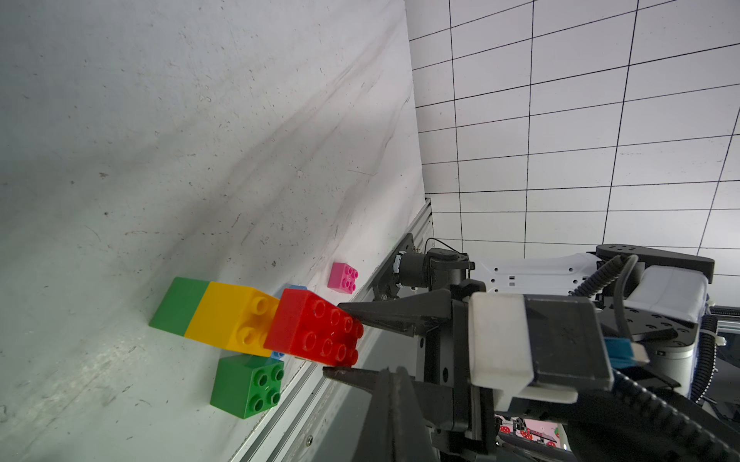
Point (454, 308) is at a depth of 17.6 cm.
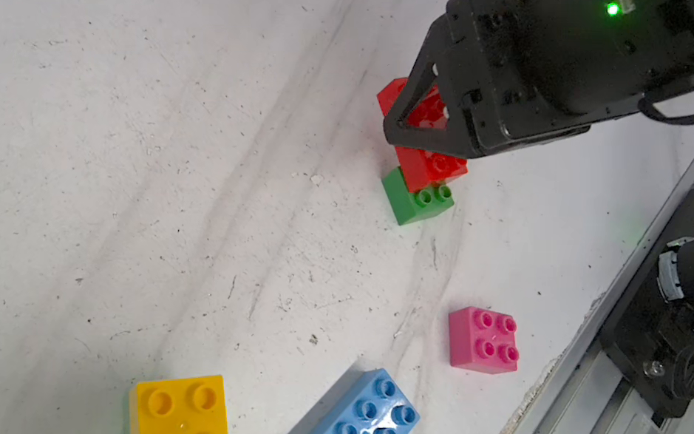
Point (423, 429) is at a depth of 29.6 cm.
